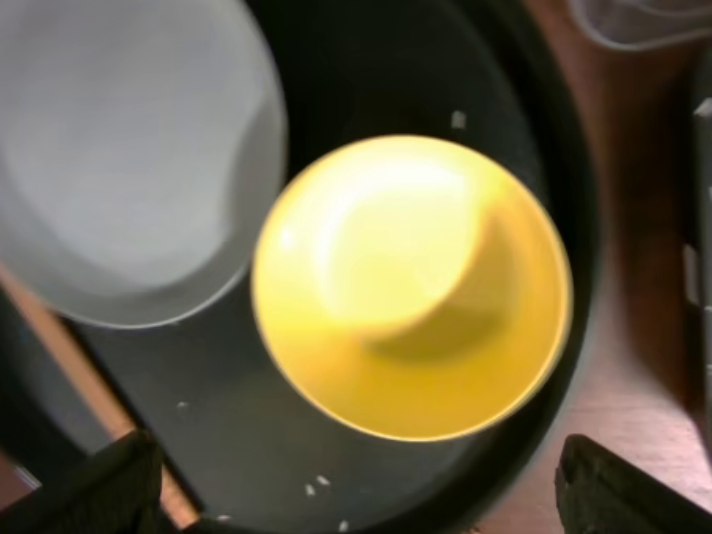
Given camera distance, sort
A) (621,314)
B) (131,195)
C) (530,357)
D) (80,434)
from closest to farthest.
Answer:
(530,357)
(621,314)
(131,195)
(80,434)

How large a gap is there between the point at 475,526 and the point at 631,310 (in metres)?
0.140

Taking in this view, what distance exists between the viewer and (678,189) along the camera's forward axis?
0.210 metres

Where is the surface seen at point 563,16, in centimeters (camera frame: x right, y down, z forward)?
(8.3, -10.0, 20.4)

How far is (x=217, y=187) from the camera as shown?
0.810ft

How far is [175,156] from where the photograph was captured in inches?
9.79

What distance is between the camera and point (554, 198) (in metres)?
0.217

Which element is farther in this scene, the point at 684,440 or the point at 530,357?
the point at 684,440

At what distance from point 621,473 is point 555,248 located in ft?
0.406

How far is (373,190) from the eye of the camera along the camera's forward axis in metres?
0.225

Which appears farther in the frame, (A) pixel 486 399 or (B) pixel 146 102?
(B) pixel 146 102

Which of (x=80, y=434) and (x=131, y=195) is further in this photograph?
(x=80, y=434)

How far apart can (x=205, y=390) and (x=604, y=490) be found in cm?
24.0

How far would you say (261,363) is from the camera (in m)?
0.269

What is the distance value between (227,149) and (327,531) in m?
0.215

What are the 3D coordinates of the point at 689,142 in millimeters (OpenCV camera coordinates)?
(134, -50, 204)

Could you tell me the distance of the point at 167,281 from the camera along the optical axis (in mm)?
265

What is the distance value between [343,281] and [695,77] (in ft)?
0.544

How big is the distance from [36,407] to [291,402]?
168mm

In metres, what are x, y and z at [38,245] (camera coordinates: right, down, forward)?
(-0.171, -0.011, 0.273)

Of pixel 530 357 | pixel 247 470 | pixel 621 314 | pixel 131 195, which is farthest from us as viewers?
pixel 247 470

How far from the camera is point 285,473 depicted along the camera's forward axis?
11.13 inches

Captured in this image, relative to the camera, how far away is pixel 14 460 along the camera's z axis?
0.988 feet
